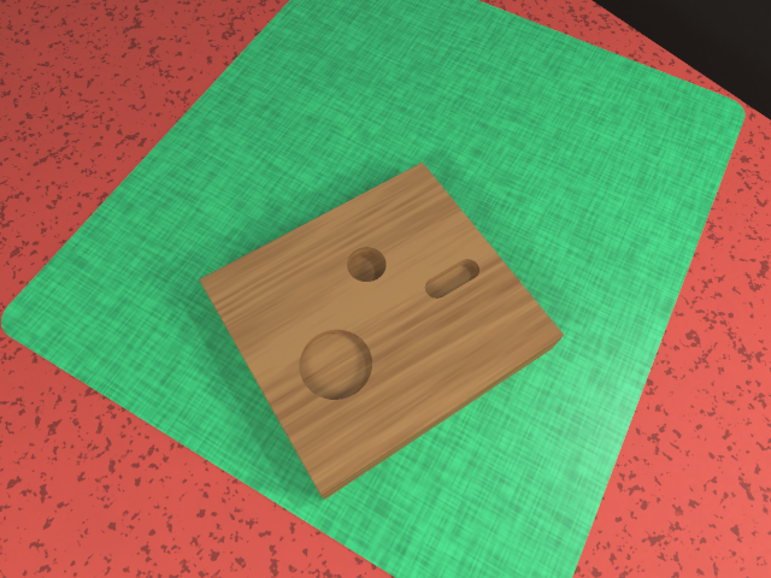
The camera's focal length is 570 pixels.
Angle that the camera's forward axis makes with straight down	25°
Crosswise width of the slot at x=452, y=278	0.6 in
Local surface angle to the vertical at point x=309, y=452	90°
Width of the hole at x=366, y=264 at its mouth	0.9 in
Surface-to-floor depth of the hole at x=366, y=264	0.4 in
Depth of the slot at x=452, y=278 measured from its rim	0.3 in
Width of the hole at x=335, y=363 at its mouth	1.6 in
